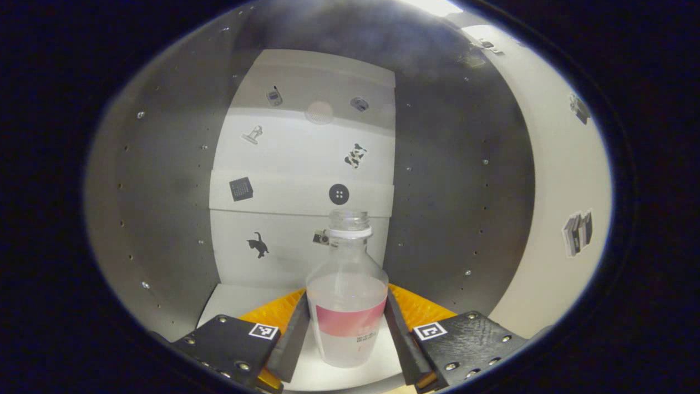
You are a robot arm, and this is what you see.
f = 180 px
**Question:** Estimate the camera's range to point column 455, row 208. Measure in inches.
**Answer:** 8.7 inches

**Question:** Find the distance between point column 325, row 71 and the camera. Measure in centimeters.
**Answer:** 31.5 centimeters

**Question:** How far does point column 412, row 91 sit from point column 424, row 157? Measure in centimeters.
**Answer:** 19.2 centimeters

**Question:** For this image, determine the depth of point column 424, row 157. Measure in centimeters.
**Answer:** 29.2 centimeters

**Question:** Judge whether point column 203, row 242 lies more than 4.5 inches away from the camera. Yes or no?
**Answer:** yes

